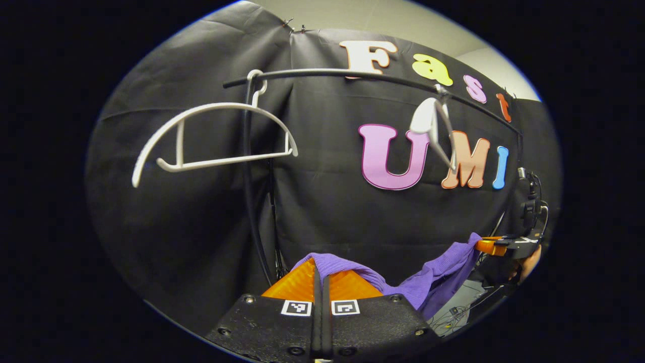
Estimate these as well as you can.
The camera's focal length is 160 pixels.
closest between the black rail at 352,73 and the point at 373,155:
the black rail at 352,73
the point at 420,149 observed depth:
549 millimetres
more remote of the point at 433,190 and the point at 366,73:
the point at 433,190
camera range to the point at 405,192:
610 millimetres
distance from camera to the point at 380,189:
622 millimetres
